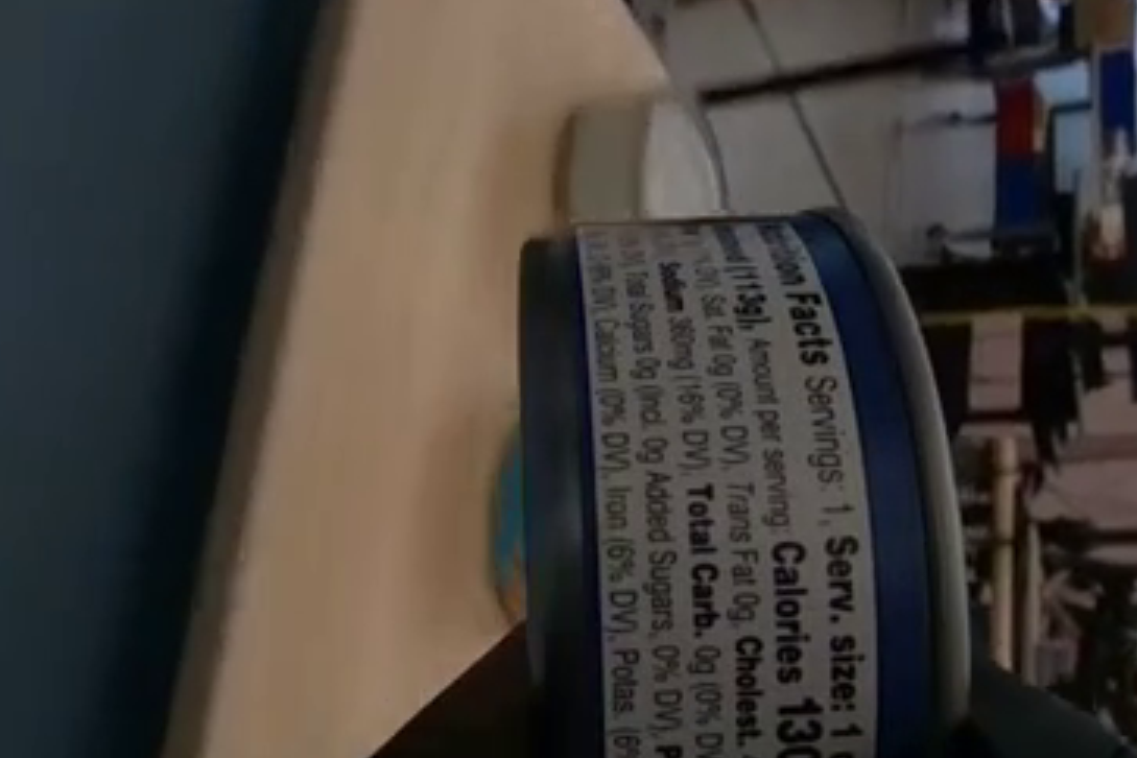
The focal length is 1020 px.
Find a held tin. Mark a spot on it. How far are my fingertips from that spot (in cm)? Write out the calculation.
Where the fingertips would meet: at (700, 652), depth ≈ 10.9 cm
Held tin: at (737, 599), depth ≈ 8.0 cm
Forward = object depth - fingertip depth = 8.0 - 10.9 = -2.9 cm
Right of the fingertips ≈ 0.0 cm
Down from the fingertips ≈ -0.9 cm
Distance = √(forward² + right² + down²) = √((-2.9)² + 0.0² + (-0.9)²) = 3.0 cm
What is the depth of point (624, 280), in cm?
9.2
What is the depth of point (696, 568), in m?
0.081
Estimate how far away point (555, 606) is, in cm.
8.2
